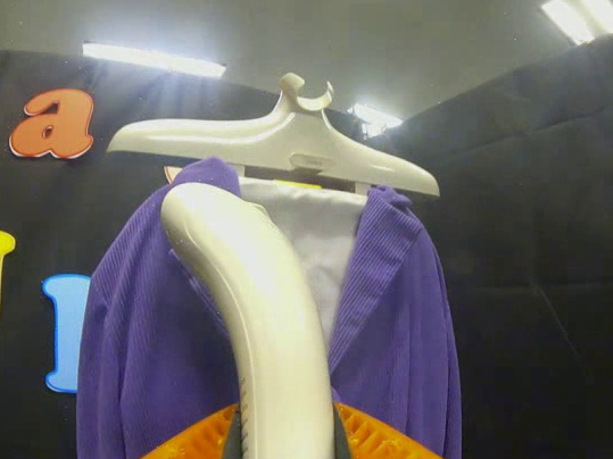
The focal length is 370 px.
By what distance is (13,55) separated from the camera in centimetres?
69.2

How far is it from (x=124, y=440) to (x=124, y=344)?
3.56 inches

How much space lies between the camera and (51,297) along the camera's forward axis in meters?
0.660

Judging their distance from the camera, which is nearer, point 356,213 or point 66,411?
point 356,213

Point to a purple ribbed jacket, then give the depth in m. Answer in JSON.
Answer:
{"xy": [146, 356], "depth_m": 0.242}

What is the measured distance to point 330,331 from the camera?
305mm

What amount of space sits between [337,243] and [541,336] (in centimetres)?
55.6

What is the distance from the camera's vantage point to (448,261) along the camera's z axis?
866mm

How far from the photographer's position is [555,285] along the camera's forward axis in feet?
1.980

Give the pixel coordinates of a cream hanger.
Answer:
[288,140]

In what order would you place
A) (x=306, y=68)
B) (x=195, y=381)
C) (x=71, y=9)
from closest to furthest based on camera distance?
(x=195, y=381) → (x=71, y=9) → (x=306, y=68)

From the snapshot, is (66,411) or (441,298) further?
(66,411)

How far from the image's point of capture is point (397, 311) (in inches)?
12.74

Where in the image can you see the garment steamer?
[271, 356]

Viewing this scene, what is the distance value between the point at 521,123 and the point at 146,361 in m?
0.888

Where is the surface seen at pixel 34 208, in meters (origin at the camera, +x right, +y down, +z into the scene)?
(-0.613, -0.063, 0.683)

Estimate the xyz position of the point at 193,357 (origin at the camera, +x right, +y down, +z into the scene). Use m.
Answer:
(-0.083, 0.108, 0.252)

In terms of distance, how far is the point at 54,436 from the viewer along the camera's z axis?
55.2 cm

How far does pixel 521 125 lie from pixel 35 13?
273.6 centimetres

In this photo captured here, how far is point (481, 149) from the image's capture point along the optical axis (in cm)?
84.1
